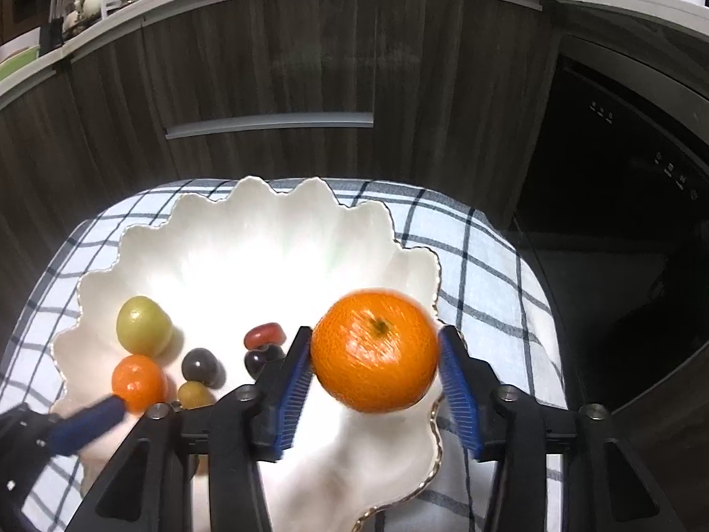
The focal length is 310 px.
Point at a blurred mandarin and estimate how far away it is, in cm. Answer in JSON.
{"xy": [375, 351], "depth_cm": 9.1}
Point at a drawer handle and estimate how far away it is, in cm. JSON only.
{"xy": [271, 123], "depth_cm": 68.1}
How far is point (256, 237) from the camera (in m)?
0.26
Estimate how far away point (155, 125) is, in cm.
65.8
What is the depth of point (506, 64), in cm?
56.0
